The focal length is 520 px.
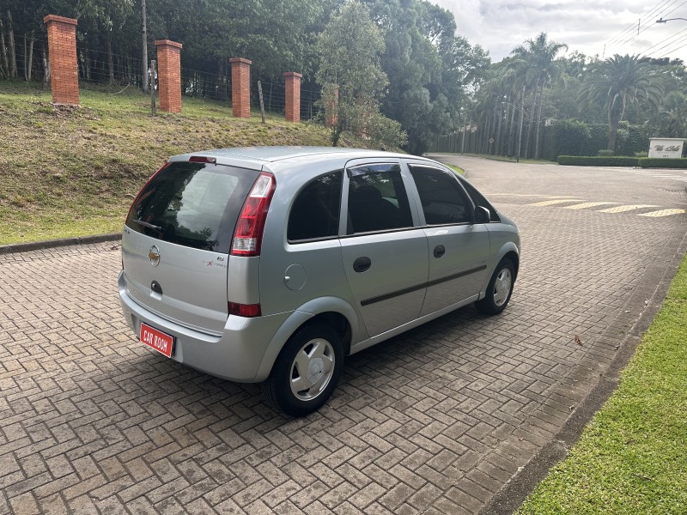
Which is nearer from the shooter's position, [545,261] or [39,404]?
[39,404]

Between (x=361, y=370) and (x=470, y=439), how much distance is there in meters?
1.24

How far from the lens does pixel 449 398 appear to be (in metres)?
3.95

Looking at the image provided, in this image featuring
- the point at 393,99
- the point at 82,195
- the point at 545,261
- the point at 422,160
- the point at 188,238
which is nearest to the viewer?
the point at 188,238

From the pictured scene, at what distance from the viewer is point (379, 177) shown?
414 centimetres

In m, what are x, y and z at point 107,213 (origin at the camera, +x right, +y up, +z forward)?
(-4.91, 0.92, 10.73)

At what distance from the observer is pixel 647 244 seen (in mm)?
10211

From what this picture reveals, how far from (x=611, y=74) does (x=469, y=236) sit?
58.5 meters

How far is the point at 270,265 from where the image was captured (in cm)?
319

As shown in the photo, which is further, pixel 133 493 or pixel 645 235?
pixel 645 235

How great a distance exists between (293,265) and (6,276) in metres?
5.40

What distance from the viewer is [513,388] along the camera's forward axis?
4145mm

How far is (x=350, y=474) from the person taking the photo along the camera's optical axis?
3014 millimetres

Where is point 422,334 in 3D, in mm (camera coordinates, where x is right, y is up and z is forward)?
(811, -784, 5258)

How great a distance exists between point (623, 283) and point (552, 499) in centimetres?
541

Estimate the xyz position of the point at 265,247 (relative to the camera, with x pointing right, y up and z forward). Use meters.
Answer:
(-0.48, 0.06, 3.16)

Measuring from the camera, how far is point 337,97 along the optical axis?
23422 millimetres

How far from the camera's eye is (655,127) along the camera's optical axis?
190 ft

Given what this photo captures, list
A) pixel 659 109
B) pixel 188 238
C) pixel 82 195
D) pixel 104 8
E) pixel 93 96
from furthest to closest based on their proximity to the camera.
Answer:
pixel 659 109 → pixel 104 8 → pixel 93 96 → pixel 82 195 → pixel 188 238

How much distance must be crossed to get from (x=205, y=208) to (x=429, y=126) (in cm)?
4131

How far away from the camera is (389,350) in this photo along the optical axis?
4832 mm

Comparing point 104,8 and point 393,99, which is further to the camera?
point 393,99

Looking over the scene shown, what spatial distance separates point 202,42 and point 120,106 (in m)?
16.0
